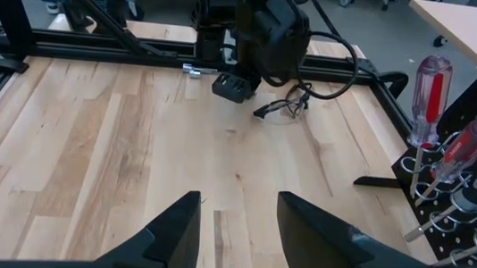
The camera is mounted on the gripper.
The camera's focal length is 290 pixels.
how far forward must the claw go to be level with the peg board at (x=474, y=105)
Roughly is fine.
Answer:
0.23 metres along the approach axis.
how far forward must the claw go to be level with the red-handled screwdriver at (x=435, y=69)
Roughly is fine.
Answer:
0.19 metres along the approach axis.
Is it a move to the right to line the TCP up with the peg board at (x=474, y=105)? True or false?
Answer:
True.
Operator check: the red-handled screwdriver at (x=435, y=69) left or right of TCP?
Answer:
It's right for the red-handled screwdriver at (x=435, y=69).
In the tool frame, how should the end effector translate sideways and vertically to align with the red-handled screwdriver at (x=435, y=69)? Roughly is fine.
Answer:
You'd move 0.20 metres right and 0.03 metres up.
